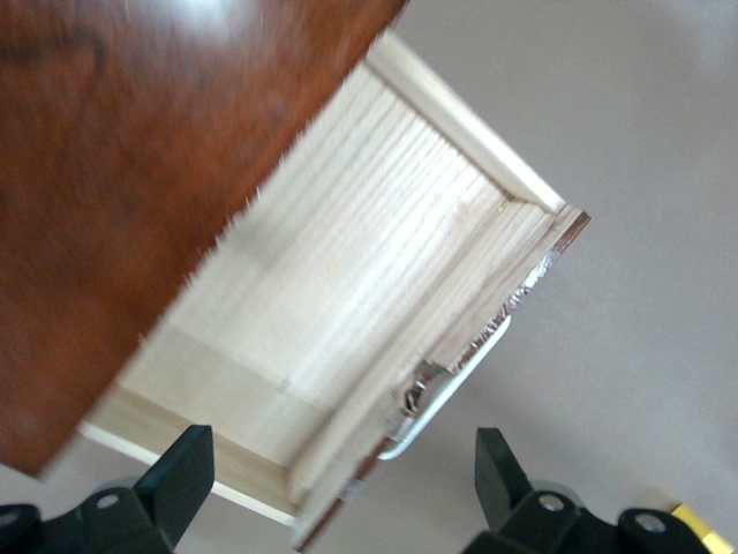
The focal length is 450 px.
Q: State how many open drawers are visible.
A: One
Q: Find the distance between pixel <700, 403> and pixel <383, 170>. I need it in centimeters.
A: 52.7 cm
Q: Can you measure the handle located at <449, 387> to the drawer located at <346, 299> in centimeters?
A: 10.4 cm
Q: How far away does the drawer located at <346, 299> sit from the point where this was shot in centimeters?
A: 35.5 cm
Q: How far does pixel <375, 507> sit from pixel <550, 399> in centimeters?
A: 25.1 cm
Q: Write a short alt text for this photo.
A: A robot gripper hovers near a pulled-out, empty wooden drawer beneath a glossy reddish-brown top.
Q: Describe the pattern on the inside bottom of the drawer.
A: Pale, streaky wood grain
